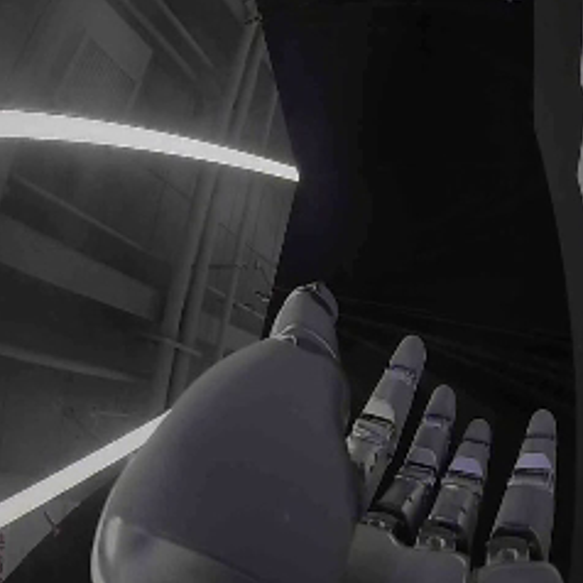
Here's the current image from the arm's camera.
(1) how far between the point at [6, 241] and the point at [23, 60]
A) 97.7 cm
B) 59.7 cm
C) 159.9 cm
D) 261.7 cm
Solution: A
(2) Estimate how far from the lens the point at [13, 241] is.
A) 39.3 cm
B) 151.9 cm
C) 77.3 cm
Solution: B
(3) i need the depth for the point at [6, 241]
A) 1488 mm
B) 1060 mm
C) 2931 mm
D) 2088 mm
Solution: A
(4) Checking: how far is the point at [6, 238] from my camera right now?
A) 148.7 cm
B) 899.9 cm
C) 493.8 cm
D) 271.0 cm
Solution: A
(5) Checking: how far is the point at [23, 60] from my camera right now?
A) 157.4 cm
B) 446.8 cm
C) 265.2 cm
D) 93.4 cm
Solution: A
